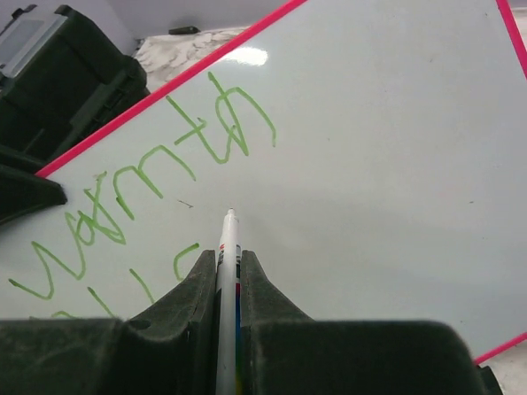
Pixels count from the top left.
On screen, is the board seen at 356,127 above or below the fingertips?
Above
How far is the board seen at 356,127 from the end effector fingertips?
Around 5.0 in
